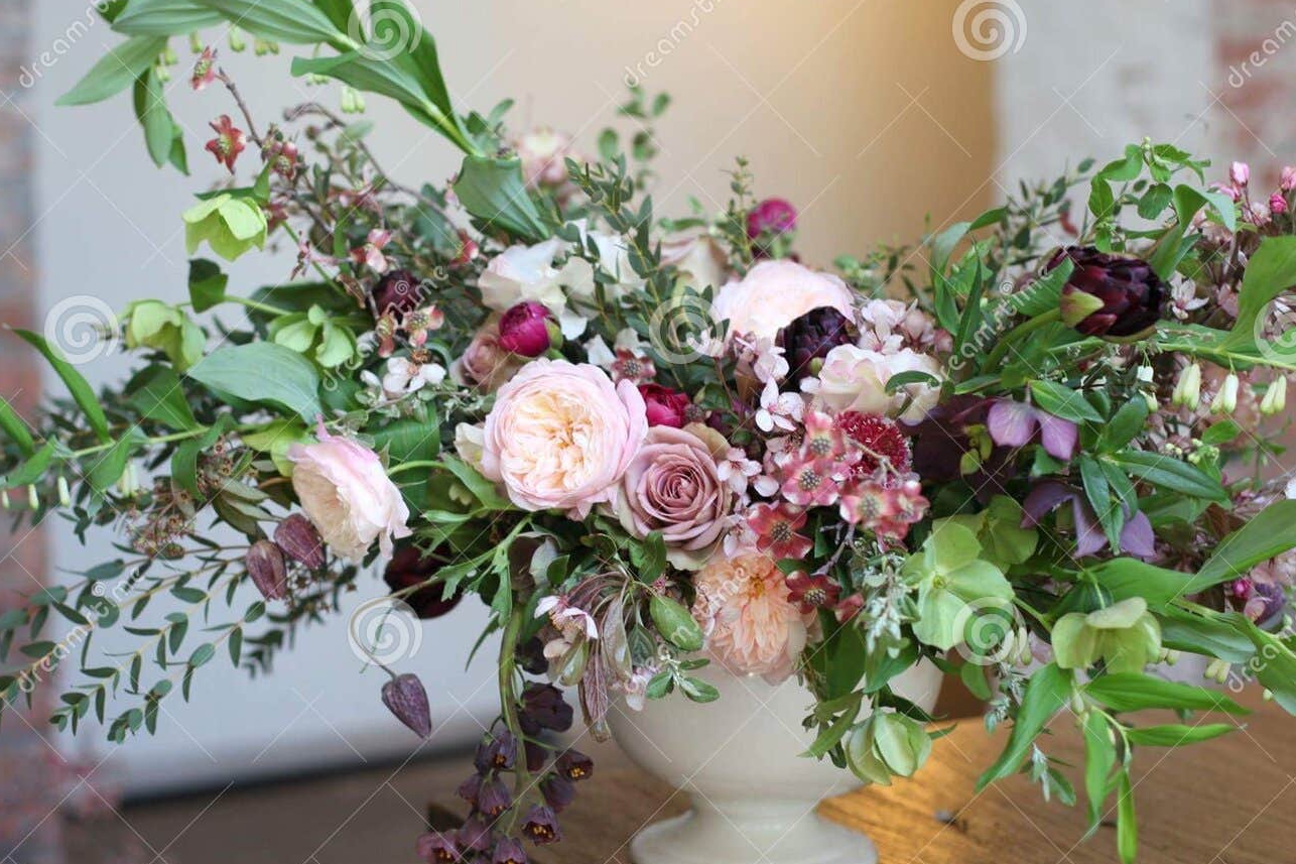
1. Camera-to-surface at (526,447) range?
4.2 ft
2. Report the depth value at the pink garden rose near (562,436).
4.2 ft
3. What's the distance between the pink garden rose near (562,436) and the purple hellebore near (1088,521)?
0.9 ft
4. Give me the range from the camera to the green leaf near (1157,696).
3.7 ft
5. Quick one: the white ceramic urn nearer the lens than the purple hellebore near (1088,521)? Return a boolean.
false
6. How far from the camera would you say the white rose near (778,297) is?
4.4 ft
